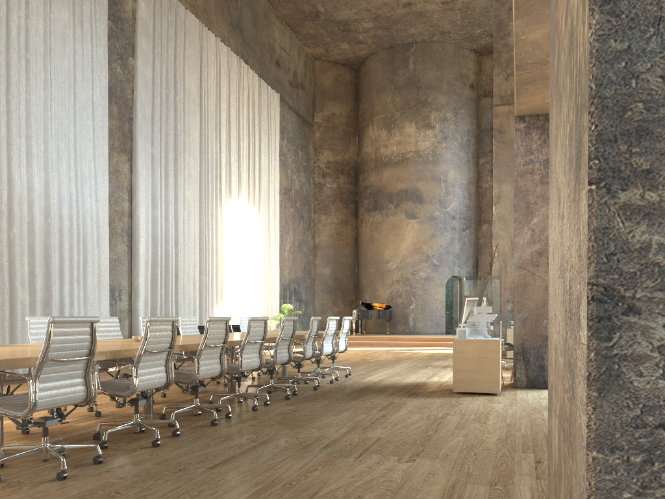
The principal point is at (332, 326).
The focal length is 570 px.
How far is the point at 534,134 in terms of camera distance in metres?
8.02

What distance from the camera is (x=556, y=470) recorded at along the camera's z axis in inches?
56.2

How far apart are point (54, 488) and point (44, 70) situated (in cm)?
917

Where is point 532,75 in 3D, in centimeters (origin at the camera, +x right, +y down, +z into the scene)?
(234, -295, 669)

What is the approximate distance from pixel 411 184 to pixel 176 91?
35.2 feet

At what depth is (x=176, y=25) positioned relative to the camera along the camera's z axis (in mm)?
13733

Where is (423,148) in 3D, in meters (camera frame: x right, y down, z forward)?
(3.48, -6.85, 21.93)

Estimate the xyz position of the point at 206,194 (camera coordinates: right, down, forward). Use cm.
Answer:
(-331, -348, 1505)

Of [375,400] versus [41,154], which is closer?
[375,400]

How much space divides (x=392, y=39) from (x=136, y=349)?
67.9 feet

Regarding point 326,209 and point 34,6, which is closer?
point 34,6

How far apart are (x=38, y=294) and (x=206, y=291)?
5.49 meters

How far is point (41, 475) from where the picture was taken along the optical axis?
3.66 m

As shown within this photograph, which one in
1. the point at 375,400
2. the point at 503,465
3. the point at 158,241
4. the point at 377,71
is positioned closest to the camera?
the point at 503,465

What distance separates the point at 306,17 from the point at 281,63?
5.93 feet

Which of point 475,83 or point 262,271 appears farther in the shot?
point 475,83

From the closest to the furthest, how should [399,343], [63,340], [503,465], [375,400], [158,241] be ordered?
[63,340] → [503,465] → [375,400] → [158,241] → [399,343]

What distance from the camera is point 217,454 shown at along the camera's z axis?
4.22m

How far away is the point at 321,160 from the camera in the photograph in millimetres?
23538

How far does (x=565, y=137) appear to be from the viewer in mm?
1164

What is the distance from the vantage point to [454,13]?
19.9 metres

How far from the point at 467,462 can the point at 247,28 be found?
17.4 meters

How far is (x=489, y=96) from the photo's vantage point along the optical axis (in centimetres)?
2295
